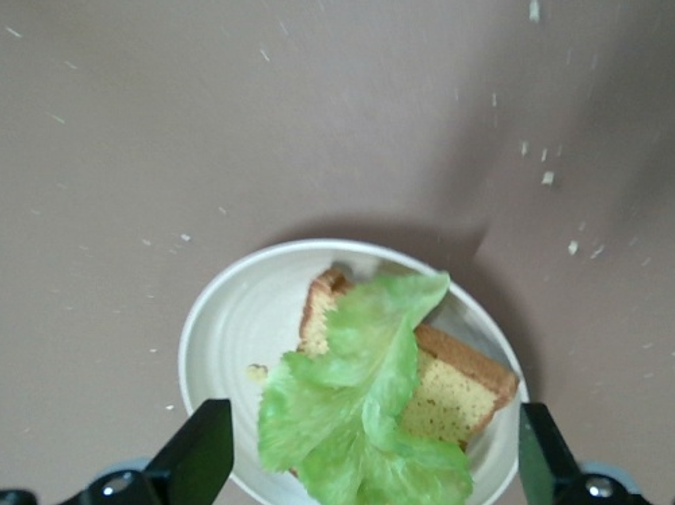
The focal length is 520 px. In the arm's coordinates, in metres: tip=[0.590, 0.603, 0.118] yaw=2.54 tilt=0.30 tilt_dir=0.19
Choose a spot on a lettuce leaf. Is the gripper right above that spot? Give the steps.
Lettuce leaf: pixel (359, 407)
Spot straight below the gripper: (433, 286)
Error right in the picture ≈ -0.030 m
Error up in the picture ≈ -0.051 m
Picture right, in the arm's axes = (cos(yaw), sin(yaw)) = (cos(2.54), sin(2.54)) = (-0.824, 0.566)
Picture up, in the arm's axes = (-sin(yaw), cos(yaw)) = (-0.566, -0.824)
Move = error right * picture right + error up * picture up = -0.030 * (-0.824, 0.566) + (-0.051) * (-0.566, -0.824) = (0.054, 0.025) m
New position = tip + move = (0.590, 0.603) + (0.054, 0.025) = (0.644, 0.628) m
Distance to move = sqrt(0.054^2 + 0.025^2) = 0.060 m
Lined up (within 0.02 m)? 0.060 >= 0.02, so no
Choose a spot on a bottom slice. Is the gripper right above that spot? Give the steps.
Bottom slice: pixel (454, 385)
Spot straight below the gripper: (433, 286)
Error right in the picture ≈ 0.012 m
Error up in the picture ≈ -0.049 m
Picture right, in the arm's axes = (cos(yaw), sin(yaw)) = (cos(2.54), sin(2.54)) = (-0.824, 0.566)
Picture up, in the arm's axes = (-sin(yaw), cos(yaw)) = (-0.566, -0.824)
Move = error right * picture right + error up * picture up = 0.012 * (-0.824, 0.566) + (-0.049) * (-0.566, -0.824) = (0.018, 0.047) m
New position = tip + move = (0.590, 0.603) + (0.018, 0.047) = (0.608, 0.650) m
Distance to move = sqrt(0.018^2 + 0.047^2) = 0.050 m
Lined up (within 0.02 m)? 0.050 >= 0.02, so no
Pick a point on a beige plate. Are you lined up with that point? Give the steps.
Beige plate: pixel (239, 334)
Spot straight below the gripper: (433, 286)
Error right in the picture ≈ -0.117 m
Error up in the picture ≈ -0.047 m
Picture right, in the arm's axes = (cos(yaw), sin(yaw)) = (cos(2.54), sin(2.54)) = (-0.824, 0.566)
Picture up, in the arm's axes = (-sin(yaw), cos(yaw)) = (-0.566, -0.824)
Move = error right * picture right + error up * picture up = -0.117 * (-0.824, 0.566) + (-0.047) * (-0.566, -0.824) = (0.123, -0.027) m
New position = tip + move = (0.590, 0.603) + (0.123, -0.027) = (0.713, 0.576) m
Distance to move = sqrt(0.123^2 + (-0.027)^2) = 0.126 m
Lined up (within 0.02 m)? 0.126 >= 0.02, so no
